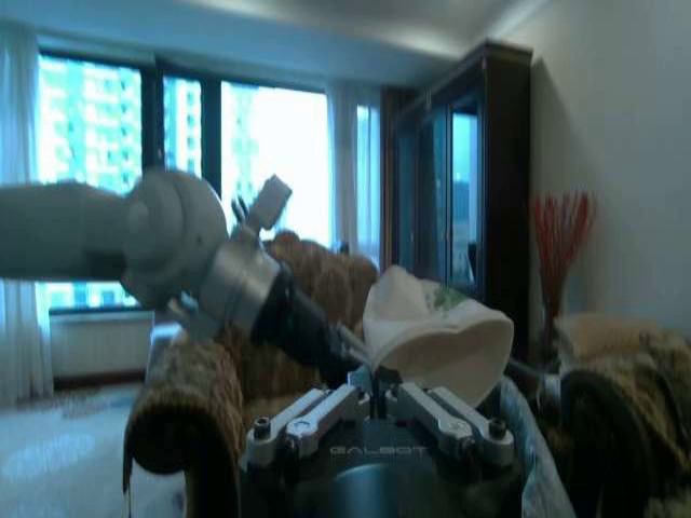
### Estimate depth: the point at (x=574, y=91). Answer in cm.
approximately 230.9 cm

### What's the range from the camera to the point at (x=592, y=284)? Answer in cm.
approximately 218.0 cm

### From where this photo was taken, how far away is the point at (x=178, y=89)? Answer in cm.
approximately 358.2 cm

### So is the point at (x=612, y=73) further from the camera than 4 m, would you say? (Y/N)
N

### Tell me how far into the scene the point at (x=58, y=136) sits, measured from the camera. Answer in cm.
approximately 324.3 cm

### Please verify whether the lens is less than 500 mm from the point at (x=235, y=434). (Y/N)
N

